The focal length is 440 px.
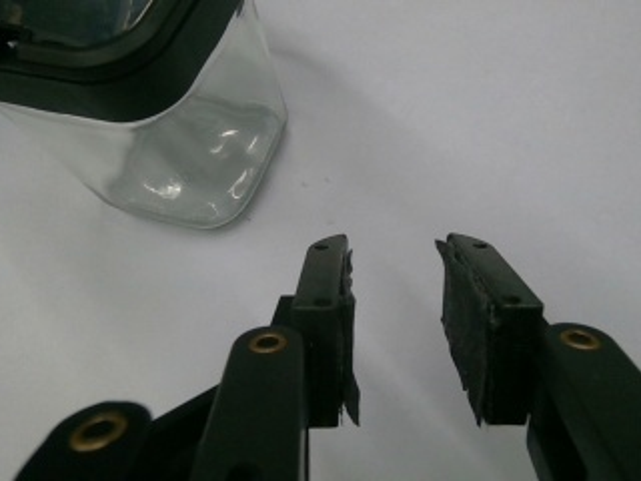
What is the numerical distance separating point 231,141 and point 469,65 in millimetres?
118

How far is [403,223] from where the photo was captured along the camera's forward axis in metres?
0.171

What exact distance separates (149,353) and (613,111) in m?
0.216

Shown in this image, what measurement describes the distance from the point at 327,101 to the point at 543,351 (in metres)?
0.166

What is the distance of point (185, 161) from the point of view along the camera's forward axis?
19.2cm

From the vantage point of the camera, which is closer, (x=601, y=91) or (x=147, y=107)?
(x=147, y=107)

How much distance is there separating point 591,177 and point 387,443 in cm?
13.1

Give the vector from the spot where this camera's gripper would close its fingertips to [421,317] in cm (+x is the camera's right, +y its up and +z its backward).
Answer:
(1.7, -2.1, -4.3)

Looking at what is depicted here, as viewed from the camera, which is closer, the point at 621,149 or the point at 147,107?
the point at 147,107

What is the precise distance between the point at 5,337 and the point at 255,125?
0.129m

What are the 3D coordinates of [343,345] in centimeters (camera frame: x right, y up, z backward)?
(0.4, -1.8, -7.6)

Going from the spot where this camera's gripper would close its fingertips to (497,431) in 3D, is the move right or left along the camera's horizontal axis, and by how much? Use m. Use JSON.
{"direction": "right", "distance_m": 0.037}

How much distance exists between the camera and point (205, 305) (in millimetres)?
169

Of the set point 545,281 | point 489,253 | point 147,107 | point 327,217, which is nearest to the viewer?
point 489,253

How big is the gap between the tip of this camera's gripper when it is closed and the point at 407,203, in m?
0.069

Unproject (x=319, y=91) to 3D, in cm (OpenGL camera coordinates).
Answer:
(0.0, 7.1, -20.9)

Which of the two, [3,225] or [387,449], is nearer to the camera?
[387,449]

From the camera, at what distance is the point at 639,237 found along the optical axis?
154 millimetres

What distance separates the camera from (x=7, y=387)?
0.167 metres

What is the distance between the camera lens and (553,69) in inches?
7.70

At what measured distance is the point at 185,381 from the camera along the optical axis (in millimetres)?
157

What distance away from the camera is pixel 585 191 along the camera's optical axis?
0.166 m

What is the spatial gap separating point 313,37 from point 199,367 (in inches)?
6.68

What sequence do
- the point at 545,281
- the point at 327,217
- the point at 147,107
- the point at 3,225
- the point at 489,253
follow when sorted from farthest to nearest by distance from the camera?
1. the point at 3,225
2. the point at 327,217
3. the point at 545,281
4. the point at 147,107
5. the point at 489,253

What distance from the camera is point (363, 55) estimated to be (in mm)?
216

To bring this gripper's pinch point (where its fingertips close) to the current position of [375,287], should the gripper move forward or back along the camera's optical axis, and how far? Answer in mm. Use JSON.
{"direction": "forward", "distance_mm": 50}

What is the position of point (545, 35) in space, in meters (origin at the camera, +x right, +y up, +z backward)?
(0.112, 0.102, -0.206)
